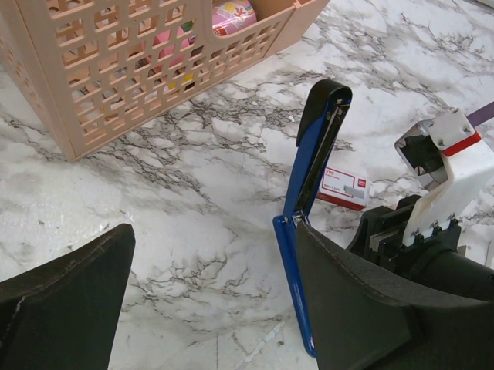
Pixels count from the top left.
Prompt: tcp to the pink roll at (235,15) along the approach axis, how far
(1) 85mm
(2) 189mm
(3) 282mm
(4) 127mm
Response: (3)

Prompt: The red-and-white cardboard box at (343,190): how far in front of the fingers, along the direction the hand points?
(1) 331mm
(2) 162mm
Response: (2)

Prompt: Quick one: lateral offset from the jaws to the red-and-white cardboard box?
(1) right: 139mm
(2) left: 139mm
Response: (1)

Prompt: Sideways distance, fingertips to the pink roll at (235,15) in mm? A rough figure will do.
Response: Right: 15mm.

